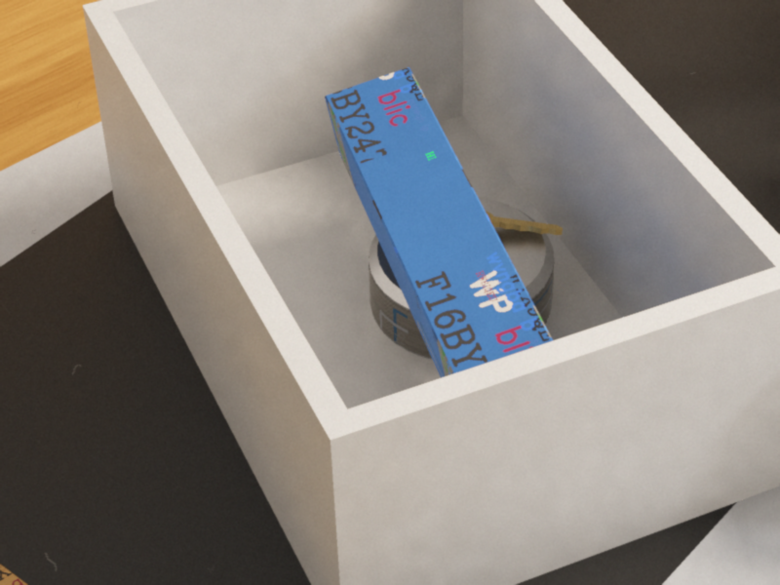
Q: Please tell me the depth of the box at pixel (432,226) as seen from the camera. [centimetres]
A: Approximately 77.5 centimeters
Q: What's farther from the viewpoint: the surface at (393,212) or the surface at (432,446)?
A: The surface at (393,212)
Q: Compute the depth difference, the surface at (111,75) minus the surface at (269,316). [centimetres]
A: Approximately 14.0 centimeters
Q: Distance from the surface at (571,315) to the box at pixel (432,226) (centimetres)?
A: Approximately 10.8 centimeters
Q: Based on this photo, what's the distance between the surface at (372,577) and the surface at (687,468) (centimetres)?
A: Approximately 13.9 centimeters
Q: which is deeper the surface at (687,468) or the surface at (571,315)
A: The surface at (571,315)
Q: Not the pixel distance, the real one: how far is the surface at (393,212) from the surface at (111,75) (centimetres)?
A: Approximately 14.7 centimeters
